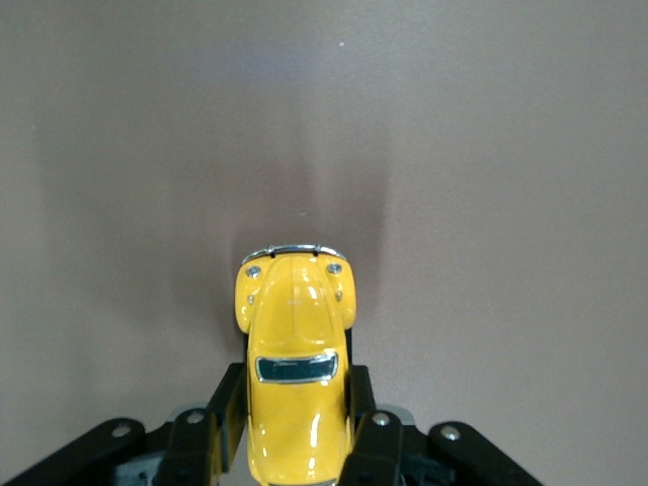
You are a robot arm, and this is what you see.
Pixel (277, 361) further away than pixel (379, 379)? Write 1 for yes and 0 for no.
0

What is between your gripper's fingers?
A yellow toy car

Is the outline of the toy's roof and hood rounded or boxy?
Rounded

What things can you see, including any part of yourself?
A yellow toy car, black gripper fingers and a plain grey surface

